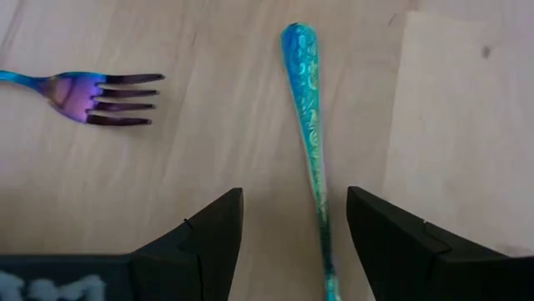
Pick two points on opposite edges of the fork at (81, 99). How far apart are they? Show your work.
Physical span ≈ 2.4 cm
Edge pixels: (81, 122), (82, 72)
Span in the image = √((82 − 81)² + (122 − 72)²) = 50 px
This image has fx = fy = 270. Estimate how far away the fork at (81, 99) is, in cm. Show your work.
Distance = focal length × physical span / span in the image = 270 × 2.4 / 50 = 13.0 cm
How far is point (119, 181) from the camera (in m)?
0.118
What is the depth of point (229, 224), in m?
0.081
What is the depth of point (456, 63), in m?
0.121
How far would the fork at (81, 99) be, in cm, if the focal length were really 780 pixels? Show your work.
Distance = focal length × physical span / span in the image = 780 × 2.4 / 50 = 37.4 cm
